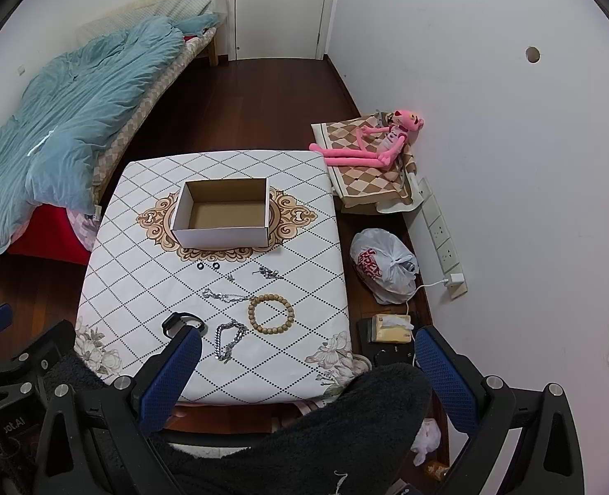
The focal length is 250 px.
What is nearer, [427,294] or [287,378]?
[287,378]

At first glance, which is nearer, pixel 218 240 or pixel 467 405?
pixel 467 405

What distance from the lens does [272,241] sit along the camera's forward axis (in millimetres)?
502

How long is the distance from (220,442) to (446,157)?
0.952m

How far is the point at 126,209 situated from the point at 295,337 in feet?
1.633

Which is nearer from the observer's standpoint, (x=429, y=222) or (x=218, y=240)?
(x=218, y=240)

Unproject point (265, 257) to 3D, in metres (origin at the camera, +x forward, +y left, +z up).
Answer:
(0.484, 0.075, -0.019)

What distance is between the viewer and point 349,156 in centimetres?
96.4

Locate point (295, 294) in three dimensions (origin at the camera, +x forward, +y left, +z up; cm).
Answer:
(45.4, 1.6, -8.4)

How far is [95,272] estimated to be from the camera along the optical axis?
16.62 inches

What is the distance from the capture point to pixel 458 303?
26.54 inches

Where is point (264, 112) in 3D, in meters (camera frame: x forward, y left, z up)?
(1.467, 0.262, 0.872)

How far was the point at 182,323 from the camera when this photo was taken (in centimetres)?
40.4

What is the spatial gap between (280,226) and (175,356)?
44.6 centimetres

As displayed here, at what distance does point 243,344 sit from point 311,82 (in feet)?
6.685

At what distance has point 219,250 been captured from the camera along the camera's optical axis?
0.482 meters

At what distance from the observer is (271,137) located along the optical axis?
52.88 inches

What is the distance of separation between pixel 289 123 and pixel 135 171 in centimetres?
107.8

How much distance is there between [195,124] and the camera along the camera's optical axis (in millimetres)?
1369

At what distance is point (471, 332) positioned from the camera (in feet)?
1.984

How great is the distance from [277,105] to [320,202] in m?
1.306

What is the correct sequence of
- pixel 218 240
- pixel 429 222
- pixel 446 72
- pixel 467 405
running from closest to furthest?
pixel 467 405, pixel 218 240, pixel 446 72, pixel 429 222

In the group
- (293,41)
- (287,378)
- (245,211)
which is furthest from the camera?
(293,41)
